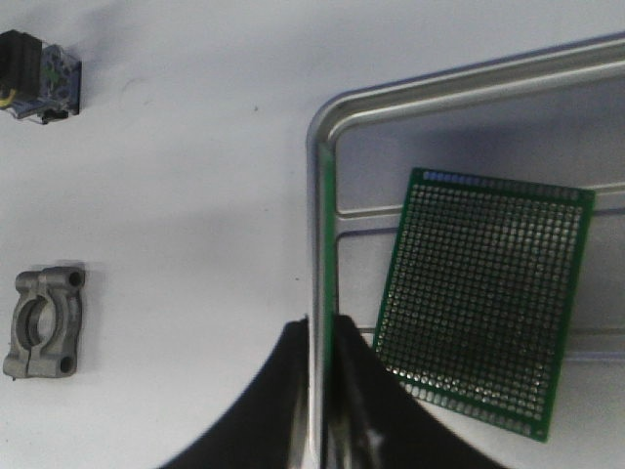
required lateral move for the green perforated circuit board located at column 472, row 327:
right
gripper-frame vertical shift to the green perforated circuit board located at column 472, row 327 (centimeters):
2.1 down
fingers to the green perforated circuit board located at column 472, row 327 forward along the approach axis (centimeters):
4.5
